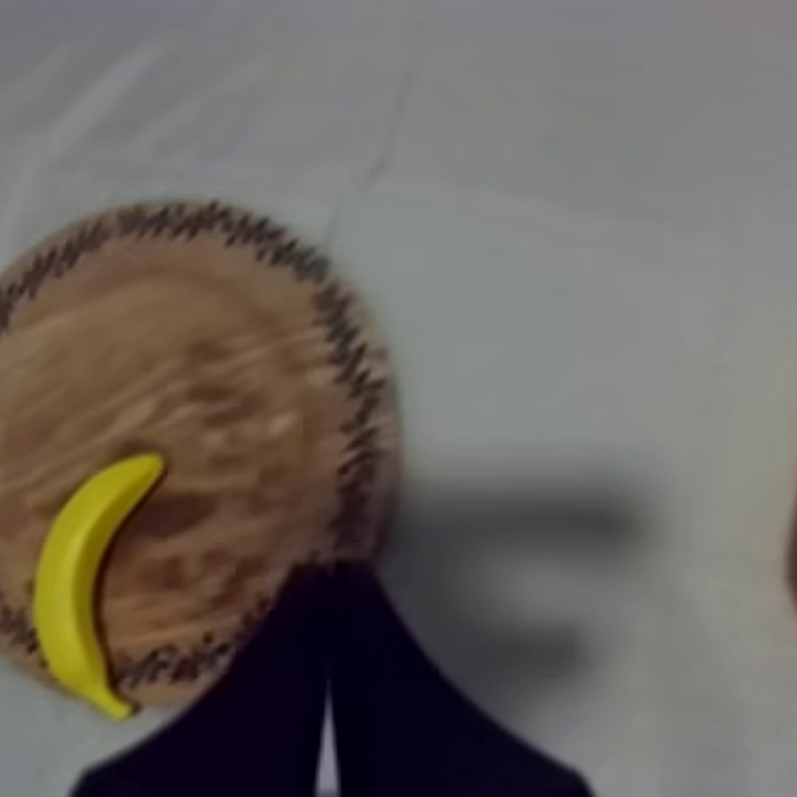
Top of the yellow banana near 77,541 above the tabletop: 4 cm.
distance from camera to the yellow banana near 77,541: 42 cm.
